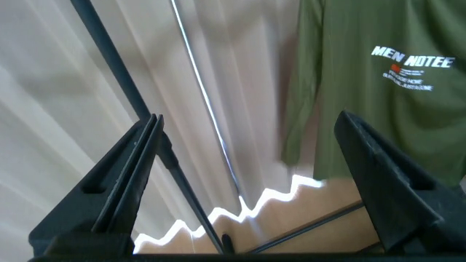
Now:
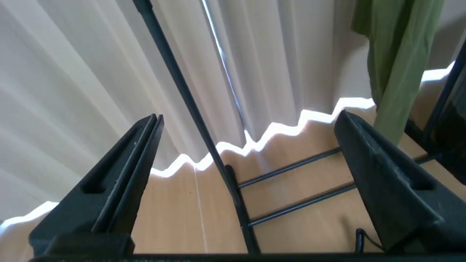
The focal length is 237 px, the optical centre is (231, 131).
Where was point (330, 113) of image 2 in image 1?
[319, 179]
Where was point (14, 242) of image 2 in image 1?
out of view
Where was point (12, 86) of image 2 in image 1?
[17, 188]
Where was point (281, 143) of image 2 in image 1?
[275, 209]
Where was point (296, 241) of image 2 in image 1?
out of view
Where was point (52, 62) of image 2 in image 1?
[62, 167]
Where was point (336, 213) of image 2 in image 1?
out of view
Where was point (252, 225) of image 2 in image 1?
out of view
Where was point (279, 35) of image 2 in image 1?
[276, 128]
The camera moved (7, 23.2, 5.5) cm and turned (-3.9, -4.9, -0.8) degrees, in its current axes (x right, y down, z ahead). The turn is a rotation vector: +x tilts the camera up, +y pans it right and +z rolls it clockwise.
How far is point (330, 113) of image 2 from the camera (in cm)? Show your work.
In image 1: (319, 179)
Lens distortion: small
Without the rotation = (319, 179) rotated by (3.9, 4.9, 0.8) degrees = (341, 165)
Shift in y = 165 - 113 = 52 px
Pixels from centre = 165 - 131 = 34 px
Depth = (focal length * move down - pixels from centre * move ahead) / shift = (237 * 23.2 - 34 * 5.5) / 52 = (5498.4 - 187) / 52 = 5311.4 / 52 = 102.1 cm
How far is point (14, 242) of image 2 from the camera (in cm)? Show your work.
In image 1: out of view, so can't triangulate
Depth by eye ≈ 104.5 cm
